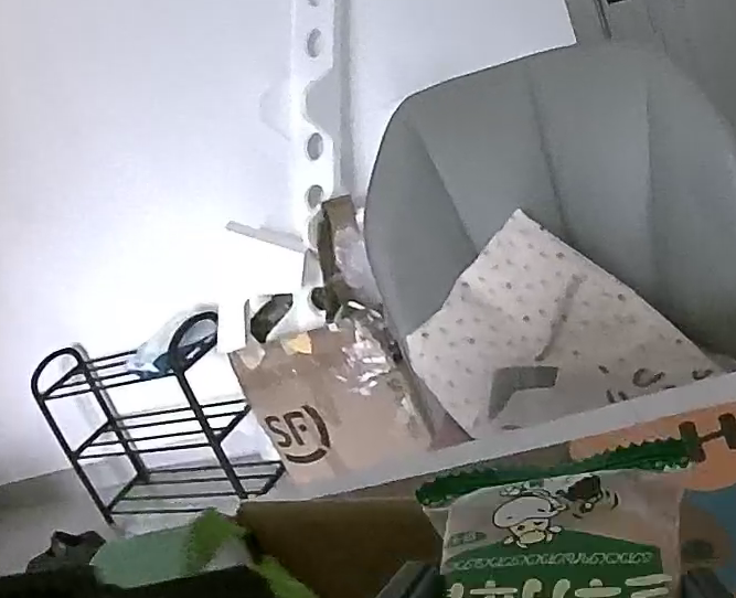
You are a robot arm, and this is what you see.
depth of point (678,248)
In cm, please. 92.9 centimetres.
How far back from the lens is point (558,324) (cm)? 95.7 centimetres.
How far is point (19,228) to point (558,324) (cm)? 181.9 centimetres.
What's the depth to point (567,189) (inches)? 39.8 inches.
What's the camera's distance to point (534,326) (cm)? 96.4 centimetres.
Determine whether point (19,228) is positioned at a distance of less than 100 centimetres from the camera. No.
